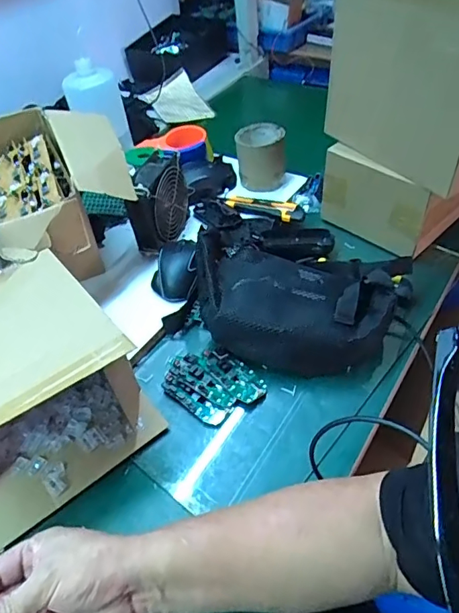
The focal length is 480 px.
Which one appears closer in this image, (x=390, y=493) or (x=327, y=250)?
(x=390, y=493)

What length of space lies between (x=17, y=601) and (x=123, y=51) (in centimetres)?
128.0

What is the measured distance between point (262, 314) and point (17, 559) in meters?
0.338

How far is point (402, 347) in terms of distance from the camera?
24.20 inches

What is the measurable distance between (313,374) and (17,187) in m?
0.463

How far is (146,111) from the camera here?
3.852ft

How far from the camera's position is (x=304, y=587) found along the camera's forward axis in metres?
0.392

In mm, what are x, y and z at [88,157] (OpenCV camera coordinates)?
(-191, -201, 648)

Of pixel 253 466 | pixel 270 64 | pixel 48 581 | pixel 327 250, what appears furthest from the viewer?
pixel 270 64

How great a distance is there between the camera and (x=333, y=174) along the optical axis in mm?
702

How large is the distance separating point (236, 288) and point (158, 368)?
0.142 meters

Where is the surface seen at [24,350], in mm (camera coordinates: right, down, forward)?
(-206, 44, 481)

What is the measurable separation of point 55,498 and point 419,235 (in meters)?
0.571

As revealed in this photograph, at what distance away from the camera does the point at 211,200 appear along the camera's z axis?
81.4 cm

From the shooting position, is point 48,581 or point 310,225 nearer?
point 48,581

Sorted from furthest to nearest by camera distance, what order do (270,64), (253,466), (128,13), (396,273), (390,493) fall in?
(270,64) > (128,13) > (396,273) > (253,466) > (390,493)

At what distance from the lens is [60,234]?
59.2 centimetres

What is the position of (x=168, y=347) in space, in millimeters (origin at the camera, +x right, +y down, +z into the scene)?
(-81, 54, 632)

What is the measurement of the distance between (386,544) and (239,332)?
0.266 meters

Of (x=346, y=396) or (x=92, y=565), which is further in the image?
(x=346, y=396)

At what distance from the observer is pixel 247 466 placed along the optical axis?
1.692 ft

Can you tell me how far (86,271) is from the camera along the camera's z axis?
73.1 centimetres

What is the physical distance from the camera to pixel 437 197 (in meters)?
0.611
